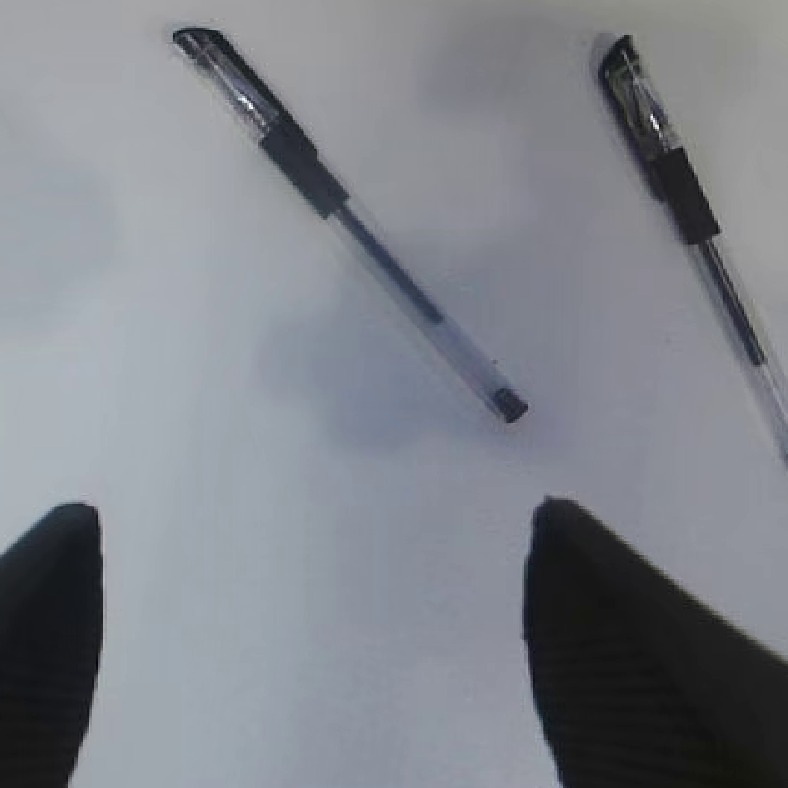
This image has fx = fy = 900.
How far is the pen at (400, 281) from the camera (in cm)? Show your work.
Actual size ≈ 15.0 cm
Opposite edges: (189, 27), (515, 419)
Size in the image = sqrt((515 - 189)^2 + (419 - 27)^2) = 510 px
Depth = focal length * actual size / size in the image = 900 * 15.0 / 510 = 26.5 cm
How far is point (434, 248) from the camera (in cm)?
27.6
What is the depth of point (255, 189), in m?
0.267
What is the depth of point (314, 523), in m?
0.265
